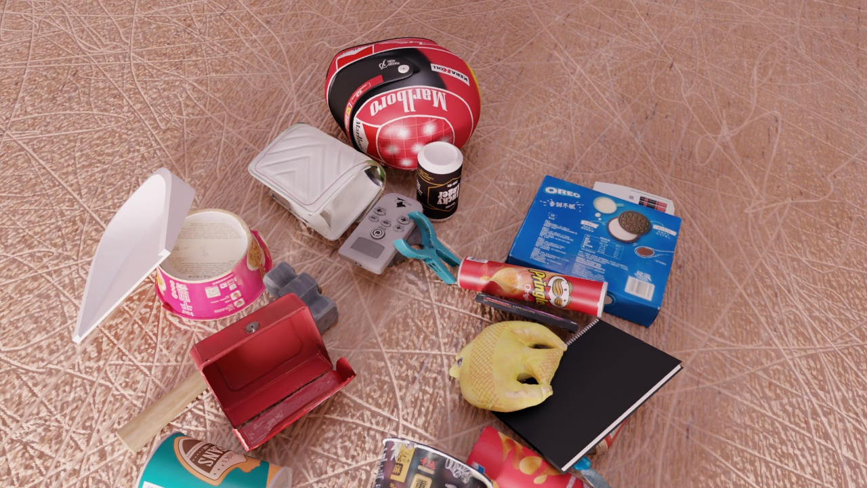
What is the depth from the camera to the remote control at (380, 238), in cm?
95.2
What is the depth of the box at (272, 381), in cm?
79.8
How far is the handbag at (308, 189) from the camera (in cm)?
101.0
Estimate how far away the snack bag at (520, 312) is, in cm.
90.8
